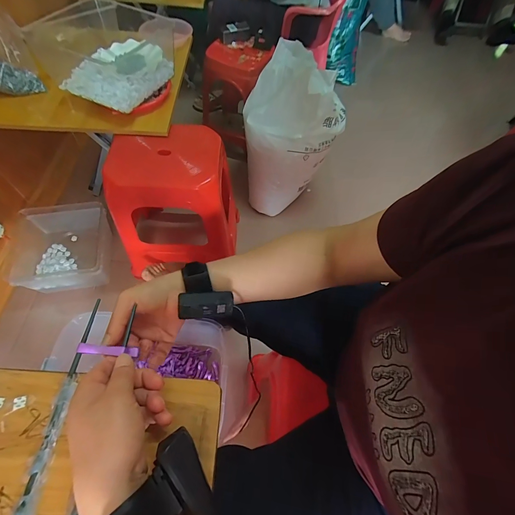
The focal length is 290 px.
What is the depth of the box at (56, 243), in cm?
111.1
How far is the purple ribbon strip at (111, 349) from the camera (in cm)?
32.3
